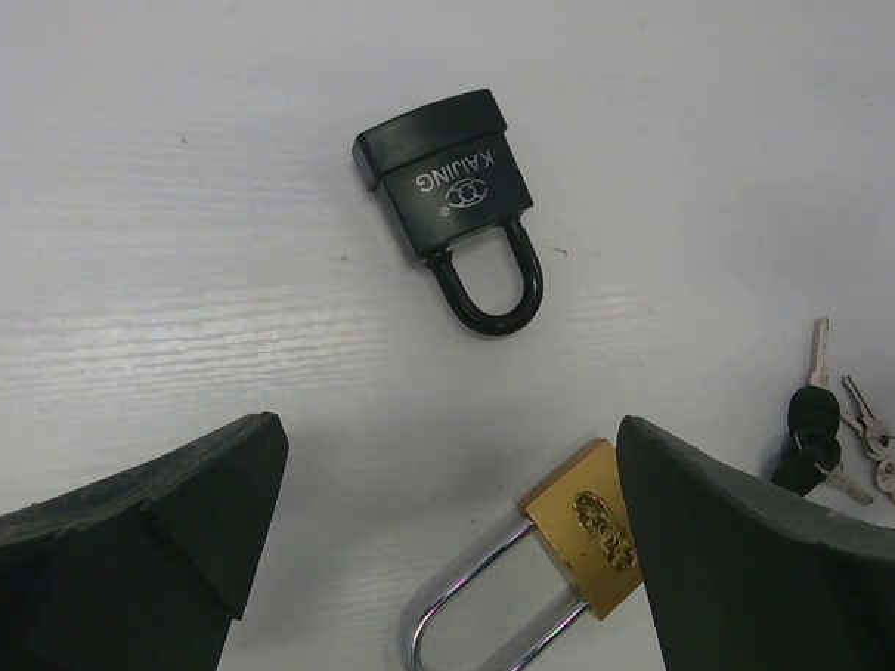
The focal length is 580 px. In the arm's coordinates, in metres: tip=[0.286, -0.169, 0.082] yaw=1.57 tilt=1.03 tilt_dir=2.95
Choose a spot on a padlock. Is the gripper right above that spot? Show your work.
Padlock: at (575, 510)
Spot straight below the gripper: (396, 424)
Error right in the picture ≈ 0.068 m
Error up in the picture ≈ -0.033 m
Picture right, in the arm's axes = (cos(yaw), sin(yaw)) = (cos(1.57), sin(1.57)) = (0.001, 1.000)
Picture up, in the arm's axes = (-sin(yaw), cos(yaw)) = (-1.000, 0.001)
Move = error right * picture right + error up * picture up = 0.068 * (0.001, 1.000) + (-0.033) * (-1.000, 0.001) = (0.033, 0.068) m
Goal = tip + move = (0.286, -0.169) + (0.033, 0.068) = (0.319, -0.101) m
Distance to move = sqrt(0.033^2 + 0.068^2) = 0.076 m
Lined up (within 0.02 m)? 0.076 >= 0.02, so no
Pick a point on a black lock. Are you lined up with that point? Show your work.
Black lock: at (440, 161)
Spot straight below the gripper: (396, 424)
Error right in the picture ≈ 0.009 m
Error up in the picture ≈ 0.093 m
Picture right, in the arm's axes = (cos(yaw), sin(yaw)) = (cos(1.57), sin(1.57)) = (0.001, 1.000)
Picture up, in the arm's axes = (-sin(yaw), cos(yaw)) = (-1.000, 0.001)
Move = error right * picture right + error up * picture up = 0.009 * (0.001, 1.000) + 0.093 * (-1.000, 0.001) = (-0.093, 0.009) m
Goal = tip + move = (0.286, -0.169) + (-0.093, 0.009) = (0.193, -0.160) m
Distance to move = sqrt((-0.093)^2 + 0.009^2) = 0.093 m
Lined up (within 0.02 m)? 0.093 >= 0.02, so no
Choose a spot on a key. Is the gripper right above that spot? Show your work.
Key: at (888, 481)
Spot straight below the gripper: (396, 424)
Error right in the picture ≈ 0.253 m
Error up in the picture ≈ -0.028 m
Picture right, in the arm's axes = (cos(yaw), sin(yaw)) = (cos(1.57), sin(1.57)) = (0.001, 1.000)
Picture up, in the arm's axes = (-sin(yaw), cos(yaw)) = (-1.000, 0.001)
Move = error right * picture right + error up * picture up = 0.253 * (0.001, 1.000) + (-0.028) * (-1.000, 0.001) = (0.028, 0.253) m
Goal = tip + move = (0.286, -0.169) + (0.028, 0.253) = (0.314, 0.084) m
Distance to move = sqrt(0.028^2 + 0.253^2) = 0.255 m
Lined up (within 0.02 m)? 0.255 >= 0.02, so no
